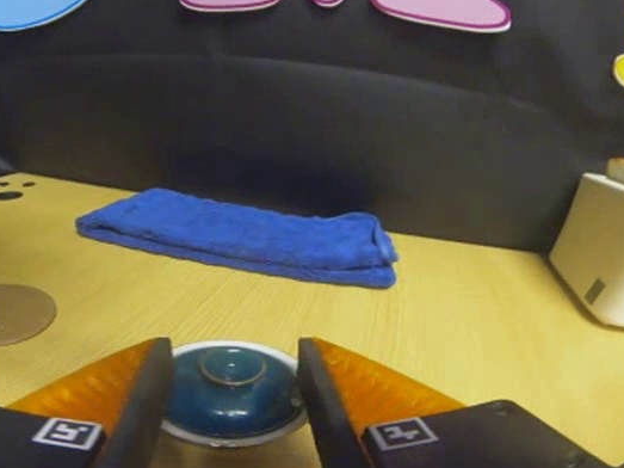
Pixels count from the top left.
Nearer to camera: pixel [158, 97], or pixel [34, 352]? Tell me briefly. Pixel [34, 352], by the look of it.
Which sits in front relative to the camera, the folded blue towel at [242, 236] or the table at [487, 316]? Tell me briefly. The table, it seems.
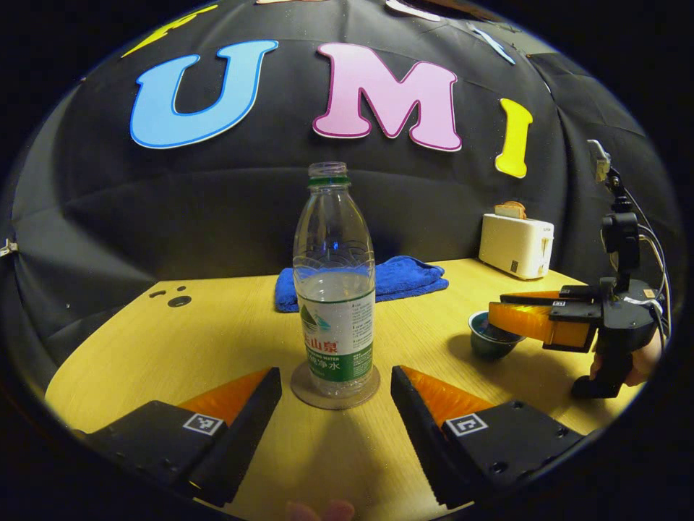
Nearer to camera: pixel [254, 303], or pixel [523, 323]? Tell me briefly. Pixel [523, 323], by the look of it.
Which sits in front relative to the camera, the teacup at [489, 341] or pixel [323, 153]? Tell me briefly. The teacup at [489, 341], it seems.
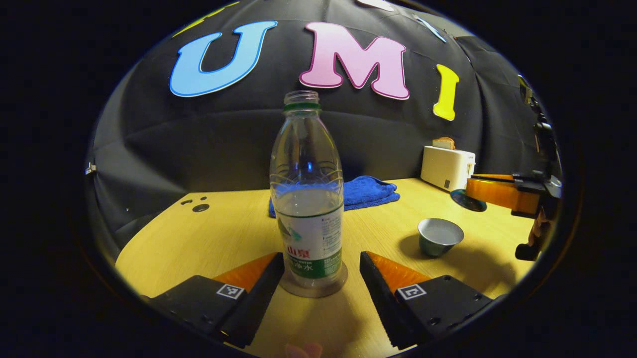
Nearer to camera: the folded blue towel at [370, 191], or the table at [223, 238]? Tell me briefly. The table, by the look of it.
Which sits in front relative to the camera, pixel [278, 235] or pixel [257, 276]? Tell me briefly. Pixel [257, 276], it seems.
